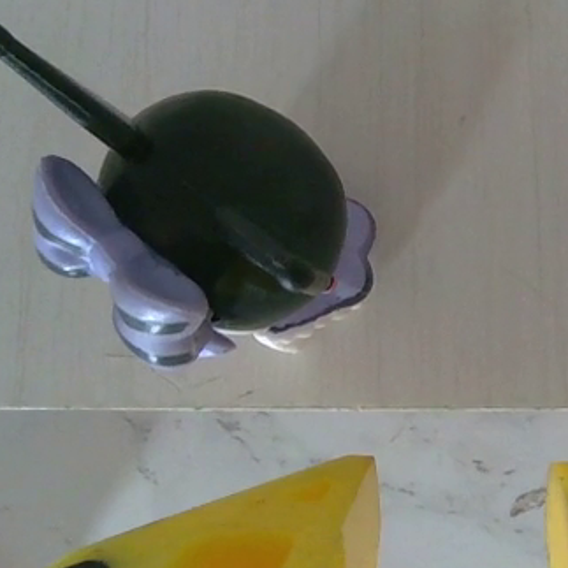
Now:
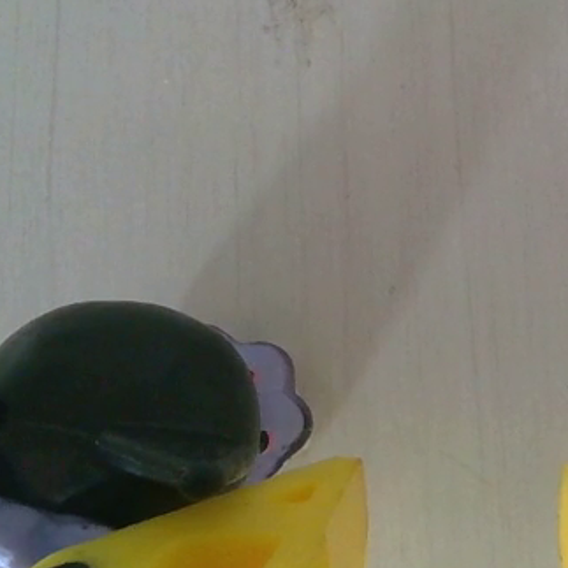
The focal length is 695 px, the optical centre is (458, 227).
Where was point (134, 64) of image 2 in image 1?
out of view
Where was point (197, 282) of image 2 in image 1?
[281, 109]
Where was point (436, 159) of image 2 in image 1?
[508, 2]
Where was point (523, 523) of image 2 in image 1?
out of view
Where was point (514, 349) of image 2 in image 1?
out of view
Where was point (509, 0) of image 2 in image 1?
out of view
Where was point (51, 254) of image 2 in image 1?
[147, 82]
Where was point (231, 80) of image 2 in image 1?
out of view
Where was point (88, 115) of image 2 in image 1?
out of view
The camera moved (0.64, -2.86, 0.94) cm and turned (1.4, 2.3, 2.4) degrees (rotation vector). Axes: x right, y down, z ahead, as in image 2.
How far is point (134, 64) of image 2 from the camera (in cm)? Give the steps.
Match in image 1: out of view, so can't triangulate
Depth by eye ≈ 13.5 cm
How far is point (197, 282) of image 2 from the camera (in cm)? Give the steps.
Match in image 1: (281, 109)
Lens distortion: small
Without the rotation = (281, 109) rotated by (-1.4, -2.3, -2.4) degrees = (247, 133)
Disparity in y = 133 − 282 = -149 px
Pixels from centre = 133 − 227 = -94 px
Depth = (focal length × move down − pixels from centre × move ahead) ÷ disparity = (695 × (-2.86) − (-94) × 0.94) ÷ (-149) = (-1987.7 − (-88.36)) ÷ (-149) = -1899.34 ÷ (-149) = 12.7 cm
